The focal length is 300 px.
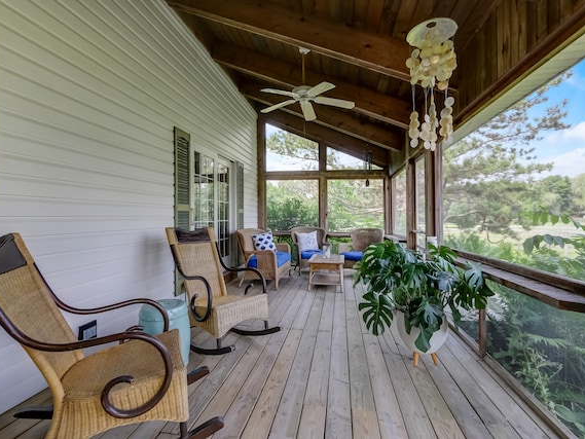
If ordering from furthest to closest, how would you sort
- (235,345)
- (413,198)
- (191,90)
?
(413,198)
(191,90)
(235,345)

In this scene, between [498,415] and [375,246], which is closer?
[498,415]

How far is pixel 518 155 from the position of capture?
81.6 inches

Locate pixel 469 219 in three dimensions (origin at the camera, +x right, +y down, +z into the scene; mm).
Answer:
(1610, 0, 2735)

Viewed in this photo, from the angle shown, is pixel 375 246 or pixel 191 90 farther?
pixel 191 90

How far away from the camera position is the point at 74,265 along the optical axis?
6.99ft

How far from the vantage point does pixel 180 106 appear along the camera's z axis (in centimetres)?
361

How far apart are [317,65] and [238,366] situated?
4163mm

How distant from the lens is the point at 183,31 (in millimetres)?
3638

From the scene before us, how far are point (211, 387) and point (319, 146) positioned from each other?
5.88 meters

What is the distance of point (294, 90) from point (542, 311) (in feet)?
10.3

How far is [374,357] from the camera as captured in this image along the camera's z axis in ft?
8.16

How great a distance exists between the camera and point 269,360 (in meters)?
2.40

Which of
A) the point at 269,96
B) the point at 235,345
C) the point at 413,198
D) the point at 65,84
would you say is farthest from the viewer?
the point at 269,96

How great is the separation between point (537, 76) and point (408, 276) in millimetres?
1519

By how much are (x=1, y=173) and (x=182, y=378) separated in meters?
1.58

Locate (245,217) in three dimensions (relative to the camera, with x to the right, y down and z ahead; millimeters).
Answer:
(-1003, -44, 6189)

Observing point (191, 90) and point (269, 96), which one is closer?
point (191, 90)

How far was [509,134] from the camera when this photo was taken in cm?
222

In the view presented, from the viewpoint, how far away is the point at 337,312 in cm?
365

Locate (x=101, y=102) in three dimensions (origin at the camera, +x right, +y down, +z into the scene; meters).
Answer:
(-1.57, -0.96, 2.38)

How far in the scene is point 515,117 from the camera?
85.4 inches

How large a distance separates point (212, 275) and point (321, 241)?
12.0ft
